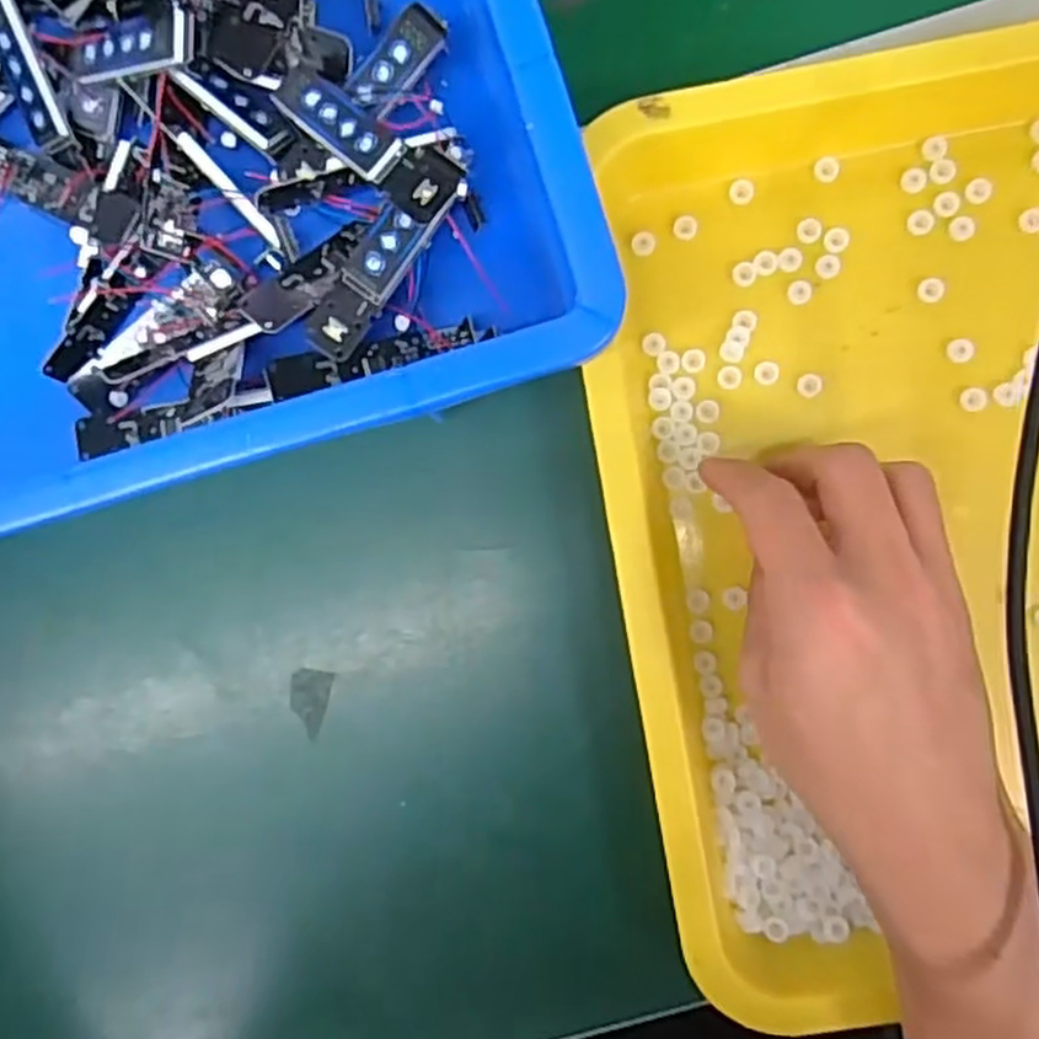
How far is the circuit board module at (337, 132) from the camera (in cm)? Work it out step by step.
Edge pixels: (281, 81), (390, 167)
Real span ≈ 4.8 cm
Span in the image = sqrt((390 - 281)^2 + (167 - 81)^2) = 139 px
Focal length ≈ 870 px
Depth = focal length * real span / span in the image = 870 * 4.8 / 139 = 30.0 cm
